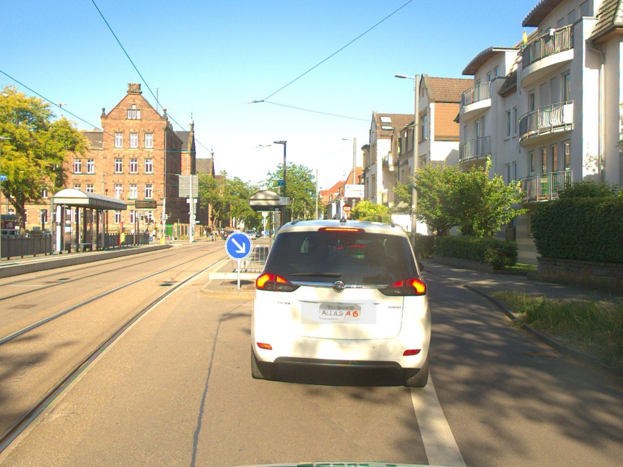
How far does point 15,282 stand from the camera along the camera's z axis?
735 inches

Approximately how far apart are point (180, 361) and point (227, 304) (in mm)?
5587

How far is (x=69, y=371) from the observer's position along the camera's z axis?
686cm

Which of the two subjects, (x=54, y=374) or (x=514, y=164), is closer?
(x=54, y=374)

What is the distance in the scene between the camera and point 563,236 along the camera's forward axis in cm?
1753

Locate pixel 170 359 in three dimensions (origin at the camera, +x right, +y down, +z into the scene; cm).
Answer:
(-167, 143, 750)

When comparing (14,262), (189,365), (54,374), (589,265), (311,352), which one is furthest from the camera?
(14,262)

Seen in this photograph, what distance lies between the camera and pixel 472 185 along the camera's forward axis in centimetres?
2855

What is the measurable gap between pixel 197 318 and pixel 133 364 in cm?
377

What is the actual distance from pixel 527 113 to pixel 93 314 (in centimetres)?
2476

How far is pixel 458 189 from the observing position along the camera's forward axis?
29.2 meters

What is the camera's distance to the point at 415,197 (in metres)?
34.7

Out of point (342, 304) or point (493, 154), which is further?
point (493, 154)

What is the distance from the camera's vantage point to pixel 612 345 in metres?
7.82

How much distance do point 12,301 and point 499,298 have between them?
10.8m

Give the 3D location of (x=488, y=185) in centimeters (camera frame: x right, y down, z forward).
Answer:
(815, -212, 2887)

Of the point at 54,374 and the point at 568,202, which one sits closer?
the point at 54,374

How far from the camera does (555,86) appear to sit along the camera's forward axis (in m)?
27.5

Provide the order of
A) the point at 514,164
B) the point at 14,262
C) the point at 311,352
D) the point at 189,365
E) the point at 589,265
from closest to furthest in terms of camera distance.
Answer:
the point at 311,352 < the point at 189,365 < the point at 589,265 < the point at 14,262 < the point at 514,164

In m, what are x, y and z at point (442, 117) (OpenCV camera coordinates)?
(10.39, -8.78, 49.89)

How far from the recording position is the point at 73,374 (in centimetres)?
673

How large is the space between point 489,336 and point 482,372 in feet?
9.69

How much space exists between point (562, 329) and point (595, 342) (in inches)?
51.9
